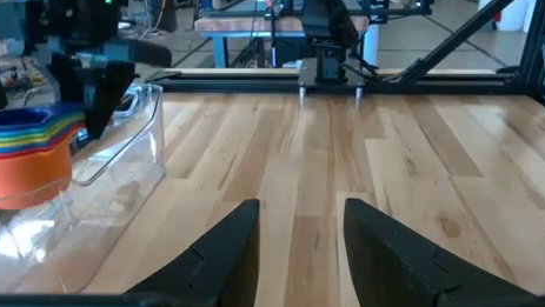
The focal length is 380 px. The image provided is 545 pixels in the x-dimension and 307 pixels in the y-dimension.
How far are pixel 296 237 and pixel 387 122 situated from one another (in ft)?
1.038

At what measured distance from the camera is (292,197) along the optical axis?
0.430 meters

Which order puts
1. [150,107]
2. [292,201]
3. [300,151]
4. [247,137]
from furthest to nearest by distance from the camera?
[247,137], [300,151], [150,107], [292,201]

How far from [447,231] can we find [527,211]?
0.098 metres

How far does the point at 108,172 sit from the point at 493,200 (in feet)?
1.290

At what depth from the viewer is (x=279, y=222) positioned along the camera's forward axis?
0.388m

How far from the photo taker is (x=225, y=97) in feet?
2.454

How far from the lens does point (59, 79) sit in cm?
36.7

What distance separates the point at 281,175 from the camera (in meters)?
0.473

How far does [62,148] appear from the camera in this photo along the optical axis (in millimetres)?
314

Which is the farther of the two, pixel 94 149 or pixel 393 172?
pixel 94 149

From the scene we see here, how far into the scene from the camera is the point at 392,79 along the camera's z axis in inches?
29.34

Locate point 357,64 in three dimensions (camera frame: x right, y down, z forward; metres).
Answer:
(0.175, -0.185, 0.787)

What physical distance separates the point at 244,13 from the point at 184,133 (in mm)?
1459

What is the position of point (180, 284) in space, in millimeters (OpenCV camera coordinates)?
(-15, 21, 60)

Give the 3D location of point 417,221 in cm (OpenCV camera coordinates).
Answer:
(14.6, 6.9, 38.3)

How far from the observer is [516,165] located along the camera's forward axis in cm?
47.6

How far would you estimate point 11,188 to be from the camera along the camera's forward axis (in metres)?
0.282

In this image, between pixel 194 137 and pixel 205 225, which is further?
pixel 194 137

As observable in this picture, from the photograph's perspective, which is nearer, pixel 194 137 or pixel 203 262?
pixel 203 262

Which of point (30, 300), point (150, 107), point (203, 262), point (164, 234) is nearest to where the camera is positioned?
point (30, 300)

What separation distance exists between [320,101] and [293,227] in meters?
0.375

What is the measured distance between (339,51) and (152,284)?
0.687m
